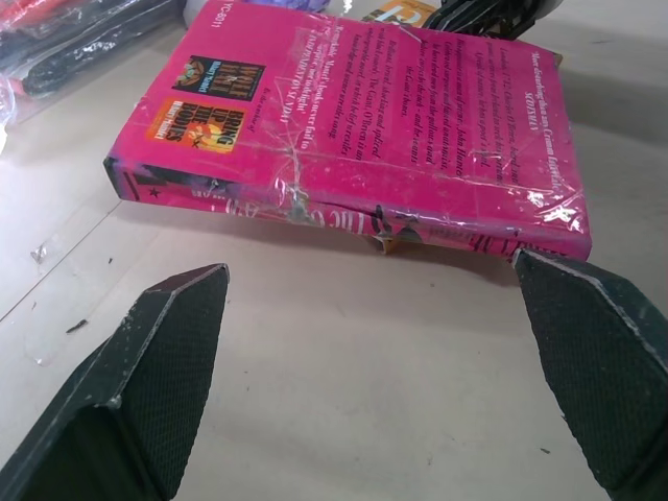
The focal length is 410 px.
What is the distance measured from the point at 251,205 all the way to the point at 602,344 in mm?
130

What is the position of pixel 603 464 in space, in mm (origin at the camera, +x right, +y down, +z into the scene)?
(45, 36, 68)

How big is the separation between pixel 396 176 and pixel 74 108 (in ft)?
0.713

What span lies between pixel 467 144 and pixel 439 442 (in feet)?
0.400

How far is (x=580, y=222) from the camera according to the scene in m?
0.158

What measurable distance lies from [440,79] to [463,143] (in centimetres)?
4.2

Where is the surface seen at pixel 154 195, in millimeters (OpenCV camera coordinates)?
(-76, -24, 173)

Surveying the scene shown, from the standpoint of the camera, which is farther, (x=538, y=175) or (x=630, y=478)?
(x=538, y=175)

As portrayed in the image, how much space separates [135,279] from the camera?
190 mm

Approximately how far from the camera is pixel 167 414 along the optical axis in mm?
68

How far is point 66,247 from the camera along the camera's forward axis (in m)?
0.200

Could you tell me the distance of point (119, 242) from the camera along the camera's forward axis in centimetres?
20.1

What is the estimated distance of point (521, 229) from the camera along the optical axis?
0.515 feet

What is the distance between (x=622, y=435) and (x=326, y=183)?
0.125 metres

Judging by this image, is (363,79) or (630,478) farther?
(363,79)

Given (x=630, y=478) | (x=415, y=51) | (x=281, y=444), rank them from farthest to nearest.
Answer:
(x=415, y=51)
(x=281, y=444)
(x=630, y=478)

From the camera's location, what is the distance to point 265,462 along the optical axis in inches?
5.79

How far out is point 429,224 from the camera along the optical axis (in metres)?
0.159

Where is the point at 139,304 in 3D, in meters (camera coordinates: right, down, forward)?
(-0.034, 0.009, 0.072)

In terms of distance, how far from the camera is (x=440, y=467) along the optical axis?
0.480ft

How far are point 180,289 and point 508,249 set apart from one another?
0.130 metres

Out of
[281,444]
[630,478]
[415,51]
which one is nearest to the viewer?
[630,478]

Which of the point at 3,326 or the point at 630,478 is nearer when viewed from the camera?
the point at 630,478
